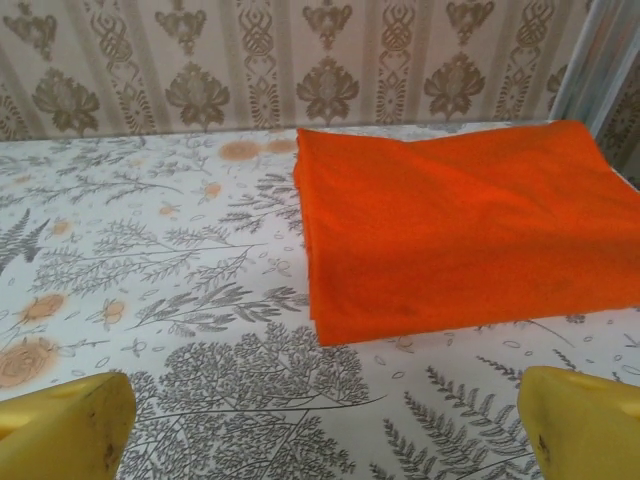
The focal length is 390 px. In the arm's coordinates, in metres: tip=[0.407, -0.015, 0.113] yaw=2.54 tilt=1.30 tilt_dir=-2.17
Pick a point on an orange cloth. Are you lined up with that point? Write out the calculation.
Orange cloth: at (505, 224)
Where the gripper would land if it went straight down: below the picture
Error right in the picture ≈ 0.125 m
Error up in the picture ≈ 0.160 m
Picture right, in the arm's axes = (cos(yaw), sin(yaw)) = (cos(2.54), sin(2.54)) = (-0.824, 0.566)
Picture up, in the arm's axes = (-sin(yaw), cos(yaw)) = (-0.566, -0.824)
Move = error right * picture right + error up * picture up = 0.125 * (-0.824, 0.566) + 0.160 * (-0.566, -0.824) = (-0.194, -0.061) m
New position = tip + move = (0.407, -0.015) + (-0.194, -0.061) = (0.213, -0.076) m
Length of the move = sqrt((-0.194)^2 + (-0.061)^2) = 0.203 m
Lined up (within 0.02 m)? 0.203 >= 0.02, so no
